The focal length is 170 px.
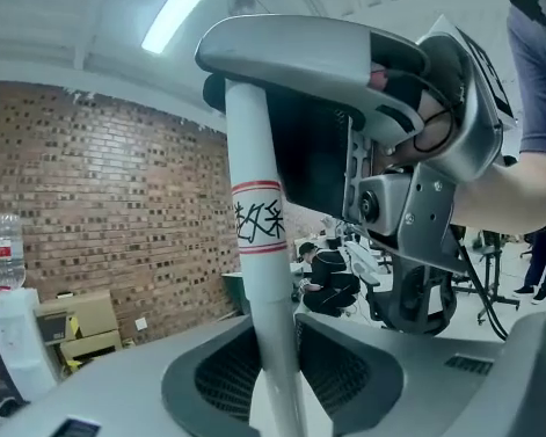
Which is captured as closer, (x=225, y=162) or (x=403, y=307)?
(x=403, y=307)

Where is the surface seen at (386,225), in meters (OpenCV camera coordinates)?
(0.068, 0.004, 0.093)

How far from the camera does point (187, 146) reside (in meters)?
1.80

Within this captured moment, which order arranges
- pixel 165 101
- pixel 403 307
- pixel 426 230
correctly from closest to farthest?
1. pixel 426 230
2. pixel 403 307
3. pixel 165 101

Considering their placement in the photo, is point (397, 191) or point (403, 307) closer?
point (397, 191)

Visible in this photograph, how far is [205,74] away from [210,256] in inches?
83.52

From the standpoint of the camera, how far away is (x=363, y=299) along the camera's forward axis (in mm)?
2033

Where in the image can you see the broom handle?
(260, 278)

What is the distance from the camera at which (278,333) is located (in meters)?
0.07

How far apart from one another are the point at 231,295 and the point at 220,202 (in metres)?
1.09

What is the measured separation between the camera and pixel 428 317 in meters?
0.69

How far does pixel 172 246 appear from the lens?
1548 millimetres

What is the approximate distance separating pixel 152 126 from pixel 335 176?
2065 millimetres

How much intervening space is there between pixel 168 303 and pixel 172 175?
4.099ft

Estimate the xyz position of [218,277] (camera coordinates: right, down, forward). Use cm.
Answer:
(-62.7, 67.7, 190.5)

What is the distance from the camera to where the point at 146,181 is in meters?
1.41

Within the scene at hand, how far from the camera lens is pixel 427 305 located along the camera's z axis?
0.70 m

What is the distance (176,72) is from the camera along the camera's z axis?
1492 mm
